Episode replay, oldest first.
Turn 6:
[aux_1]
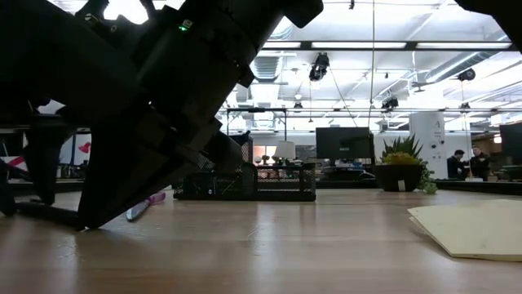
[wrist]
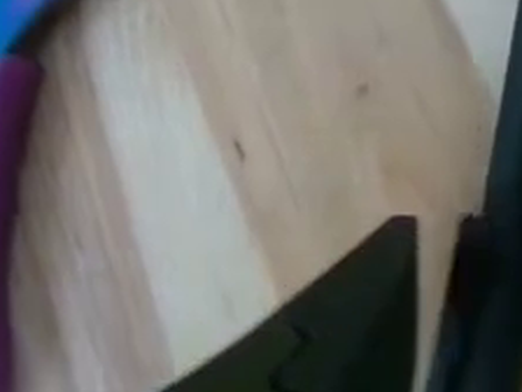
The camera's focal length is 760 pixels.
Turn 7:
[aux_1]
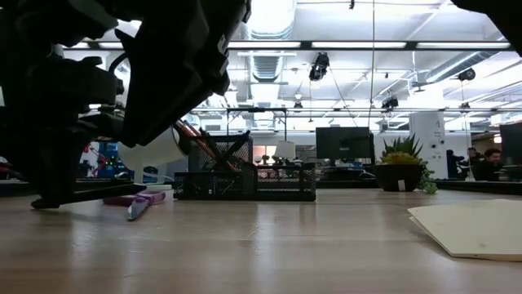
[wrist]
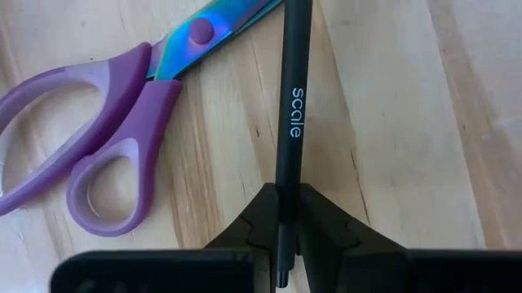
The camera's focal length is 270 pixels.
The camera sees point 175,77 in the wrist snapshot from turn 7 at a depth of 110 millimetres.
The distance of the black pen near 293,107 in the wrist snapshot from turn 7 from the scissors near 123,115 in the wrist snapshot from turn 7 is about 70 millimetres.
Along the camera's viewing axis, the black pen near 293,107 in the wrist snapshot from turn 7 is 95 millimetres out.
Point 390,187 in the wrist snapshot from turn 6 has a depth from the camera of 116 millimetres.
